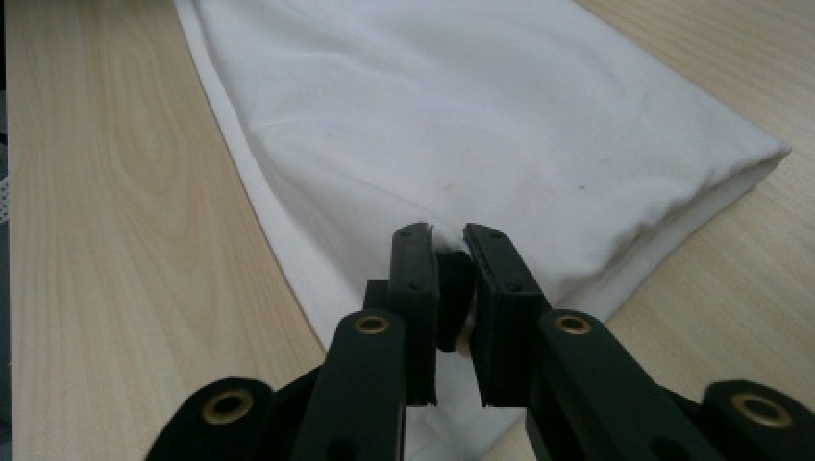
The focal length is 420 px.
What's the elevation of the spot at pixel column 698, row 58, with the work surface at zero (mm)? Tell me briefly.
Its height is 0 millimetres.

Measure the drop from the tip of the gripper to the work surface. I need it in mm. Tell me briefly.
The drop is 34 millimetres.

